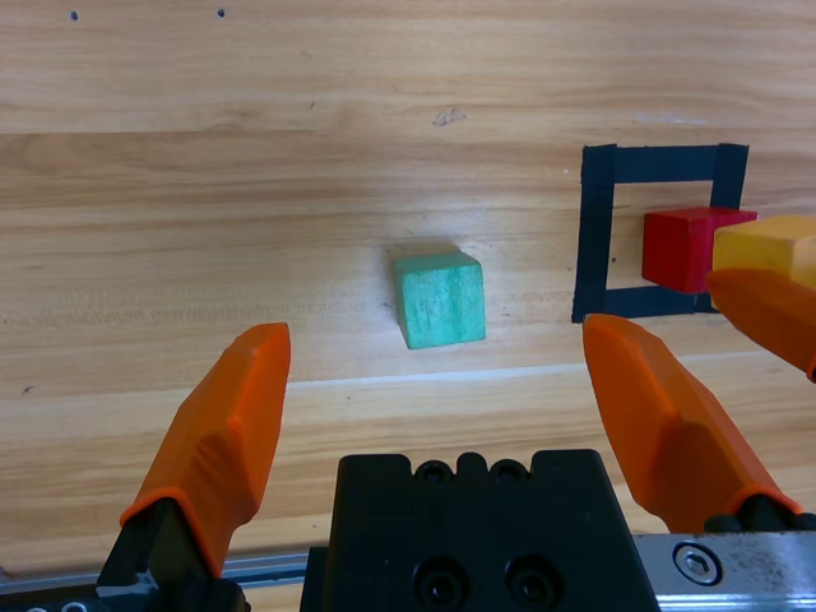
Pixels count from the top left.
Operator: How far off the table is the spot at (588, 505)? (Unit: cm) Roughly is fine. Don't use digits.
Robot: twenty-two centimetres
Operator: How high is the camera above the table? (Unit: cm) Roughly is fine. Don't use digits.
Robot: twenty-eight centimetres
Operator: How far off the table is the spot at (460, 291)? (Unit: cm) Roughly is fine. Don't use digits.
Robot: four centimetres
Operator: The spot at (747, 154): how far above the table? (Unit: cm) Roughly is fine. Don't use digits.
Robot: zero centimetres
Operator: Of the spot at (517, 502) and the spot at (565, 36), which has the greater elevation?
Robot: the spot at (517, 502)
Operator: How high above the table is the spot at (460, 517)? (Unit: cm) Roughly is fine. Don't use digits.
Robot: twenty-two centimetres
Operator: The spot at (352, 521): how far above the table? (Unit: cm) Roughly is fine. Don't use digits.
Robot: twenty-two centimetres
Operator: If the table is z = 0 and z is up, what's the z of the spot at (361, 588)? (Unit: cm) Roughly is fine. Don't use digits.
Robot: twenty-three centimetres
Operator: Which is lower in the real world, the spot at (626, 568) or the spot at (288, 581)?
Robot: the spot at (288, 581)
